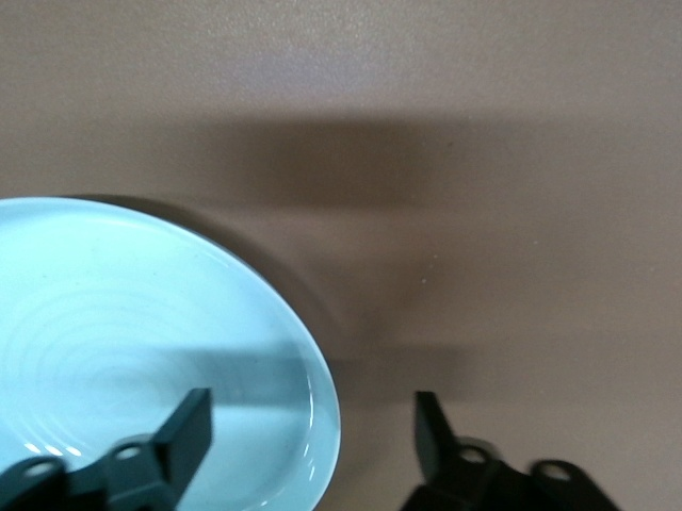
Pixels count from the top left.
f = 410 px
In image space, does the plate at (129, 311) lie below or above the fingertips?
Above.
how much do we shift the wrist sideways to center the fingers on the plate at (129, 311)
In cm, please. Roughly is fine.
Left 7 centimeters.
